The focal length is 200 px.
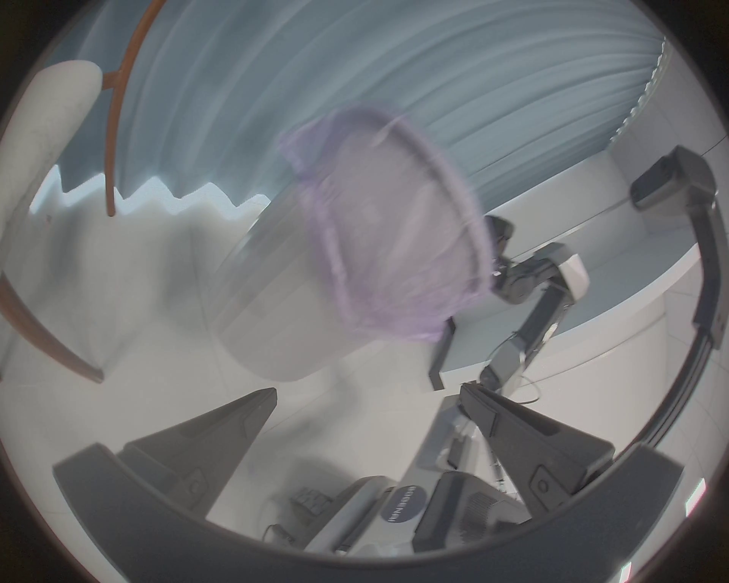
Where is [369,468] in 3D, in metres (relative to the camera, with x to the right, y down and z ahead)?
(0.017, 0.671, 0.590)

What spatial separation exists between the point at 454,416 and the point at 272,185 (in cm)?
97.5

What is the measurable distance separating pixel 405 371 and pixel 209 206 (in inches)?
47.15

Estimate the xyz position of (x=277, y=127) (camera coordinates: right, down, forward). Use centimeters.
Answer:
(-23.7, -44.7, 40.7)

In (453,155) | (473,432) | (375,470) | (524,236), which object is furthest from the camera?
(524,236)

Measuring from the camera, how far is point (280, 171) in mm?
625

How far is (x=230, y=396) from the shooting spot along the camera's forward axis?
1.290 ft

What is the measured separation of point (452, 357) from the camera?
4.497 ft

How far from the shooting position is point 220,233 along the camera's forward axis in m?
0.54

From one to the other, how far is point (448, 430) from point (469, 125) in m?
1.07

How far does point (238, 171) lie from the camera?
499mm

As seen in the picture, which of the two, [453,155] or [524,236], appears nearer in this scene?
[453,155]

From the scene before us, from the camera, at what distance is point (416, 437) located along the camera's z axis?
890 millimetres

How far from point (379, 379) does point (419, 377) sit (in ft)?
1.40

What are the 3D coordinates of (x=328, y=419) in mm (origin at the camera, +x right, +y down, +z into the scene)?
(-121, 427, 581)

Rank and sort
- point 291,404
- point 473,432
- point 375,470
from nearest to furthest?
point 473,432 < point 291,404 < point 375,470

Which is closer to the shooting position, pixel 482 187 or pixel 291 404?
pixel 291 404

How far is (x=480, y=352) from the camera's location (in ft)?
4.13

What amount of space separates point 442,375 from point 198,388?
1.33 meters

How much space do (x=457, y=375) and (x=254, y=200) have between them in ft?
4.98

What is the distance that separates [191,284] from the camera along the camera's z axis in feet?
1.38

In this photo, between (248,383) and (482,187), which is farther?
(482,187)

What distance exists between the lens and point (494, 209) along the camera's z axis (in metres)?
1.69
